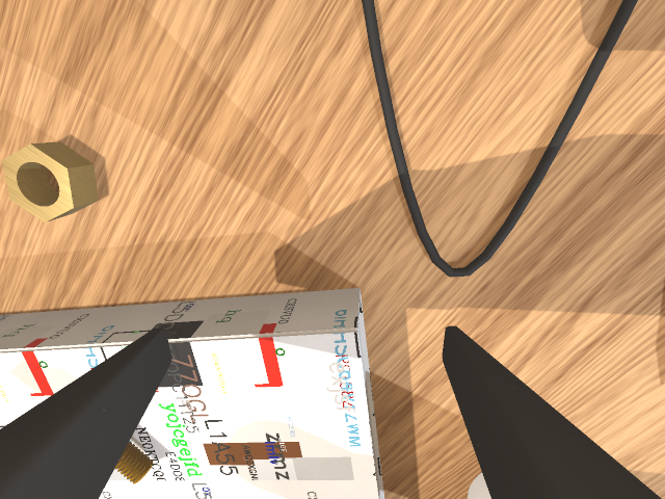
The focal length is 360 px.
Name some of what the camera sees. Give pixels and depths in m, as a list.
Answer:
- book (222,392): 0.136 m
- nut (37,185): 0.142 m

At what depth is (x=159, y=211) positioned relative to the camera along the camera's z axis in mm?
147

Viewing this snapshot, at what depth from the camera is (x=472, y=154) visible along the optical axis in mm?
128

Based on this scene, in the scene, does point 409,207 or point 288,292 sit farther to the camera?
point 288,292

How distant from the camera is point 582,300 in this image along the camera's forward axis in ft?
0.47

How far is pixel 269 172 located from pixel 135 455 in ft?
0.41

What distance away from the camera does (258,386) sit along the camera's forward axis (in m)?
0.13

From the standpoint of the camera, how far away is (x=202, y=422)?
0.14m

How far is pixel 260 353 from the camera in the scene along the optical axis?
0.420 feet

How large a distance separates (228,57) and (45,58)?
0.227 ft

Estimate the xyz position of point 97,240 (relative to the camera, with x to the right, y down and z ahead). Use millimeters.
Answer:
(-102, -4, 155)

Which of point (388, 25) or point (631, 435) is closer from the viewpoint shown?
point (388, 25)

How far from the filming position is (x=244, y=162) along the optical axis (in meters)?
0.14

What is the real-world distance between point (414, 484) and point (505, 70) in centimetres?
19.5

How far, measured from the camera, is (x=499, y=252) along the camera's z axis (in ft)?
0.46

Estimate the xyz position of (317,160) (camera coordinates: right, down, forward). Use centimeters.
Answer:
(-0.6, -3.3, 13.4)

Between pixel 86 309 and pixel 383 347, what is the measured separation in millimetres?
139
